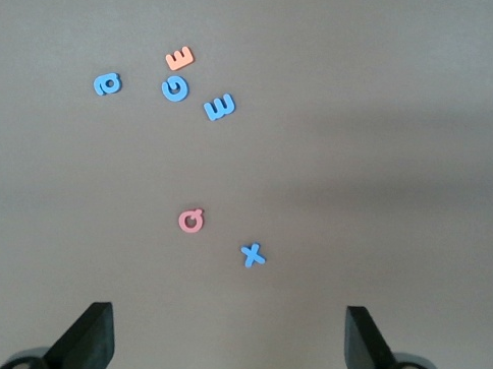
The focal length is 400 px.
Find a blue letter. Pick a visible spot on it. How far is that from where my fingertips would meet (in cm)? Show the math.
Where the fingertips would meet: at (230, 325), depth ≈ 16.4 cm
Blue letter: at (216, 110), depth ≈ 51.8 cm
Ahead = object depth − fingertip depth = 51.8 − 16.4 = 35.4 cm
Right of the fingertips ≈ -4.0 cm
Down from the fingertips ≈ -14.9 cm
Distance = √(ahead² + right² + down²) = √(35.4² + (-4.0)² + (-14.9)²) = 38.6 cm
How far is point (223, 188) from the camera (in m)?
0.545
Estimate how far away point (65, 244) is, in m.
0.569
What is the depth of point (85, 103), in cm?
52.0
